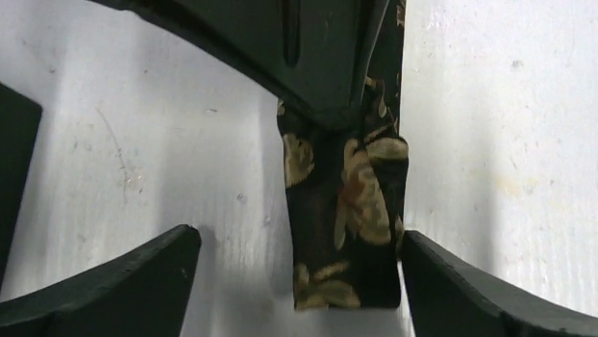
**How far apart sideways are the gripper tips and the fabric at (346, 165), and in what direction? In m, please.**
0.016 m to the right

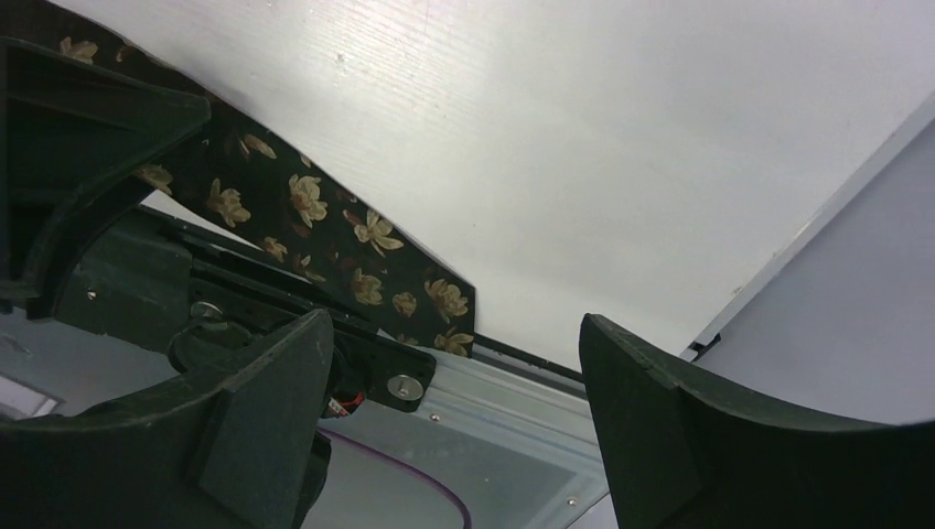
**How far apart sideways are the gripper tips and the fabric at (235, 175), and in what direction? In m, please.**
0.135 m to the left

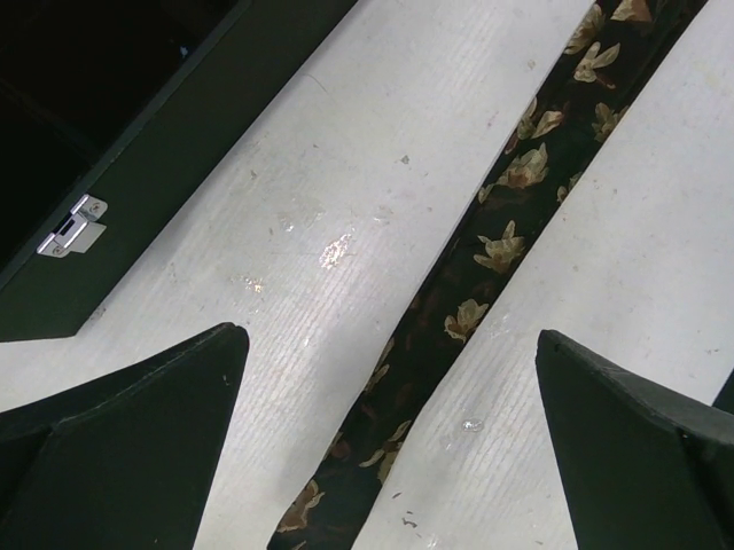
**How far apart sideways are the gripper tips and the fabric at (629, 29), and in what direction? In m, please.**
0.135 m to the right

